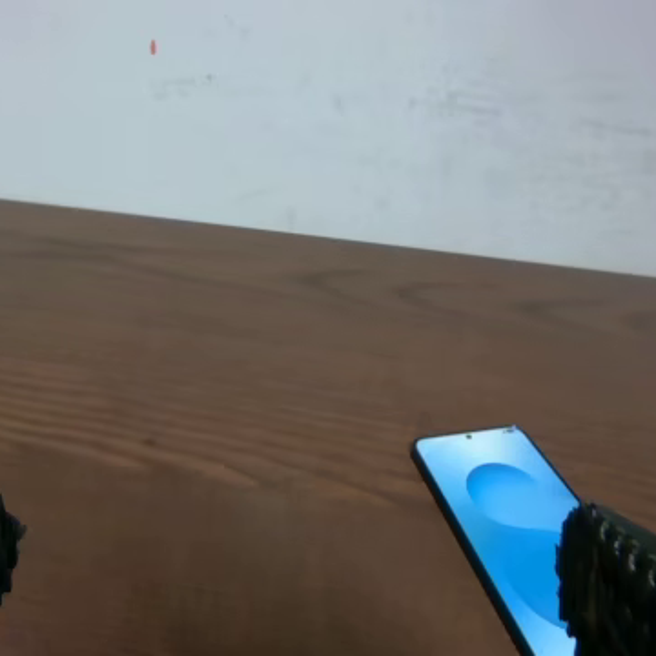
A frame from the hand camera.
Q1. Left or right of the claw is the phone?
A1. right

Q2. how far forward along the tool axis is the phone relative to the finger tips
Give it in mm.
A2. 172

